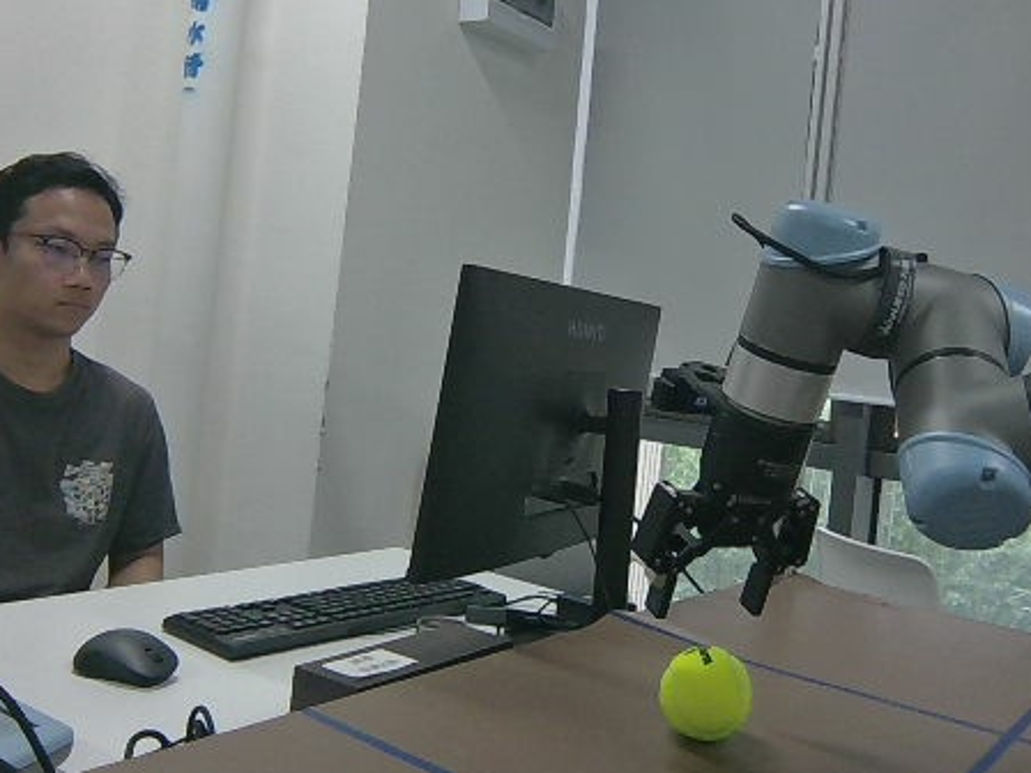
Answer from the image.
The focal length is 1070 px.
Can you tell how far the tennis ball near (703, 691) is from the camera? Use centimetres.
77.1 centimetres.
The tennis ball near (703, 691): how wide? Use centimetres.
6.7 centimetres.
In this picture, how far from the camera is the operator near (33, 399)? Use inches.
61.0 inches.
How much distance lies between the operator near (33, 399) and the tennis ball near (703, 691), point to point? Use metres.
1.202 metres.
